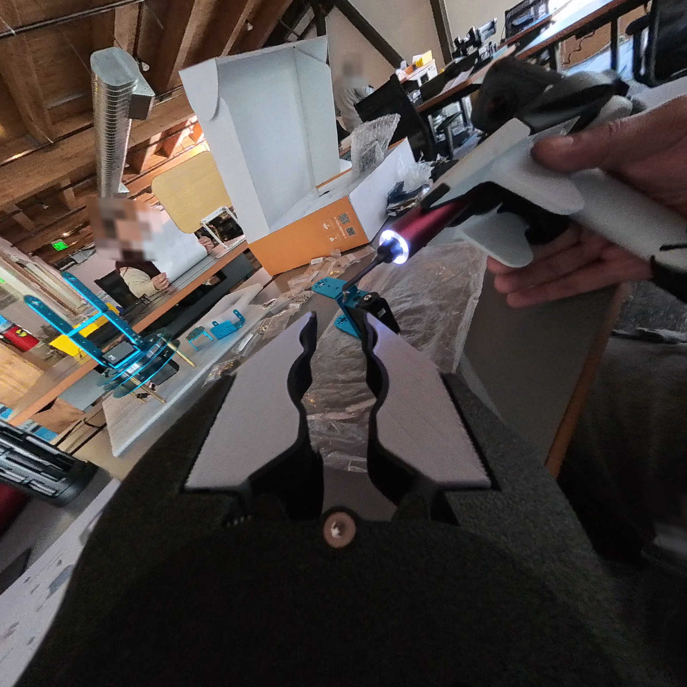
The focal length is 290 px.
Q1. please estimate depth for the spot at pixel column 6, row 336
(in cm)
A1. 189.5 centimetres

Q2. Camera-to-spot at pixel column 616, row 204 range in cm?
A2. 16.9 centimetres

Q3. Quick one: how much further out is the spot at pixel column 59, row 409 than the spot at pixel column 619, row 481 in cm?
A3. 170.7 centimetres

